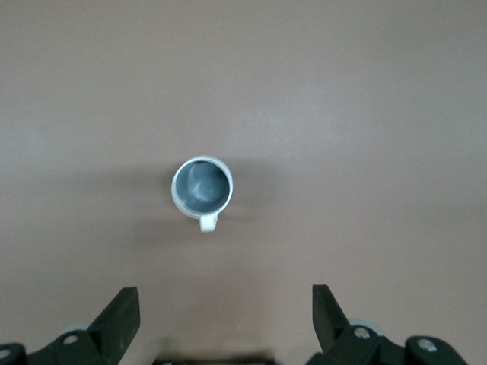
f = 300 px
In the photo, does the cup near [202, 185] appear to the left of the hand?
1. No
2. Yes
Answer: 2.
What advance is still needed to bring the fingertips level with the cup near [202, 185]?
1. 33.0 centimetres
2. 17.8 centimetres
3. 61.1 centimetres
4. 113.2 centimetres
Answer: 1.
